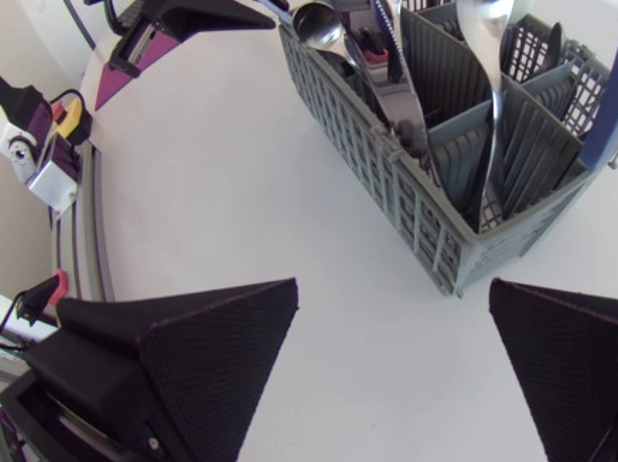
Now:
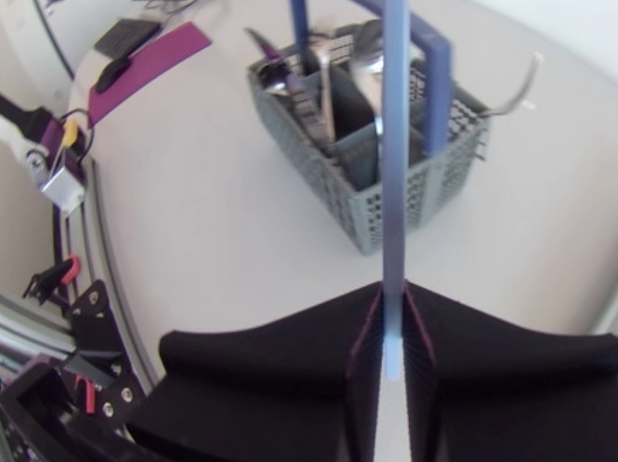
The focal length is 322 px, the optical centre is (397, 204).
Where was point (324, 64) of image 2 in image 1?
[395, 13]
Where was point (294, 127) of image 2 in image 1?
[355, 102]
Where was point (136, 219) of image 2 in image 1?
[139, 225]
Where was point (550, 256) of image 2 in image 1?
out of view
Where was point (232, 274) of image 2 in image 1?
hidden
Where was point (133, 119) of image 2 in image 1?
[146, 98]
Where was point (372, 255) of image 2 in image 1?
[464, 293]
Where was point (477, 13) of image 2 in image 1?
out of view
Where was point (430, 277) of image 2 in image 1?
hidden
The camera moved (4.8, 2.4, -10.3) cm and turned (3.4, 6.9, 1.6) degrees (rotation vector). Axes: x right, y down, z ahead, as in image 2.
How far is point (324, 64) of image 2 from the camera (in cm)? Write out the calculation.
In image 1: (395, 13)
Lens distortion: too large to triangulate
Depth by eye ≈ 30.4 cm
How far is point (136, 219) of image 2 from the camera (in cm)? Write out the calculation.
In image 1: (139, 225)
Lens distortion: too large to triangulate
Depth by eye ≈ 32.8 cm
